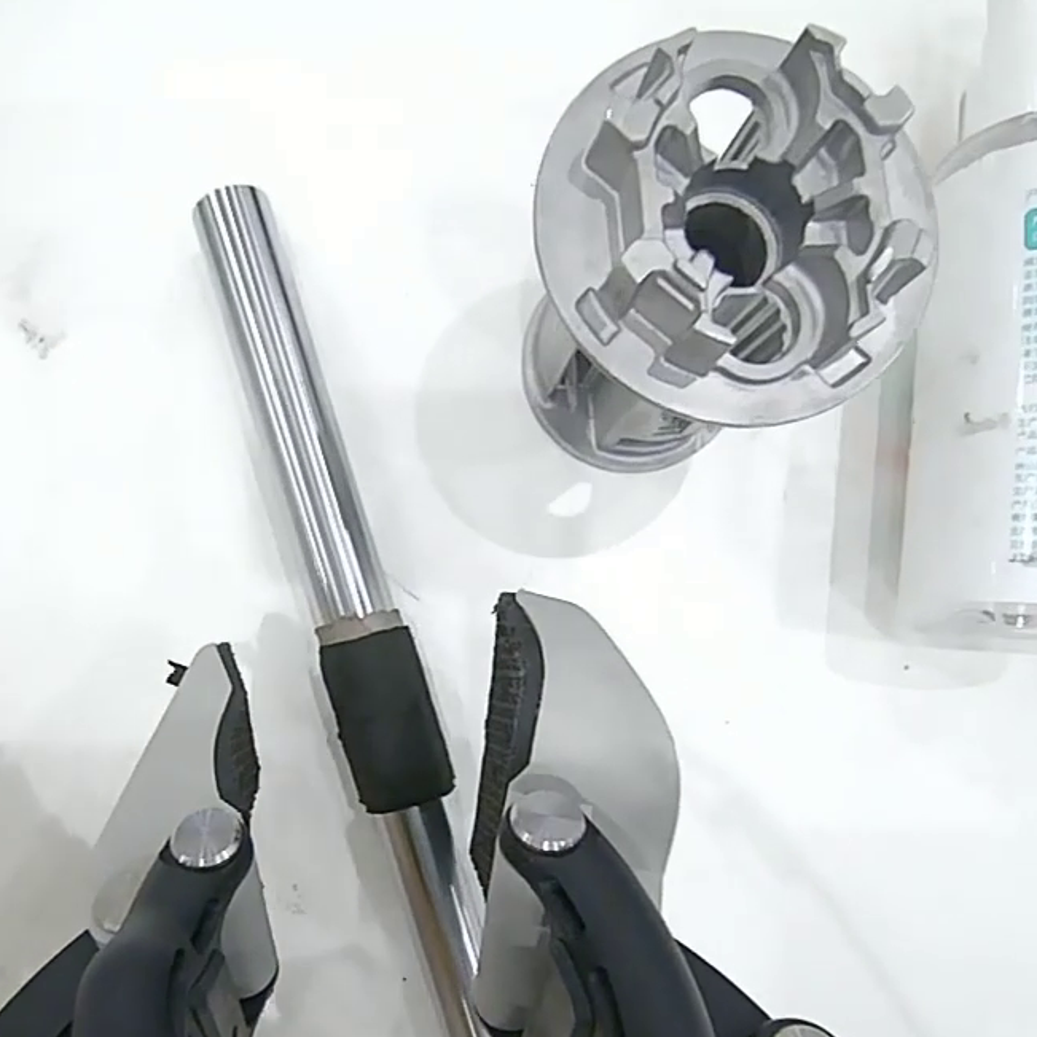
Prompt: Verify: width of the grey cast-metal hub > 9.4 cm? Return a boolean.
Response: False

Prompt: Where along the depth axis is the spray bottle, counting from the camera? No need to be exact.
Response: About 12 cm.

